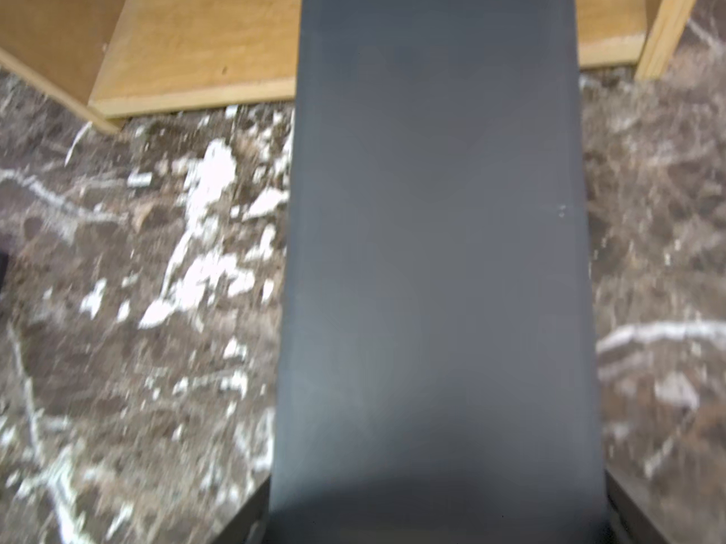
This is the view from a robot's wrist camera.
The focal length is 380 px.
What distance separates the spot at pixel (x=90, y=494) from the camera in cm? 19.9
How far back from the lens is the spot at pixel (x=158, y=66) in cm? 24.3
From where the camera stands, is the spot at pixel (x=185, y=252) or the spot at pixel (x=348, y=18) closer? spot at pixel (x=348, y=18)
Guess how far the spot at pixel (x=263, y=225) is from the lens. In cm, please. 20.9
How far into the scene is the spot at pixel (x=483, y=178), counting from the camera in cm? 8.7
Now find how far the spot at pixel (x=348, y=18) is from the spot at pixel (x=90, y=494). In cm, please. 22.3
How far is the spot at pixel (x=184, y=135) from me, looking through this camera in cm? 25.1
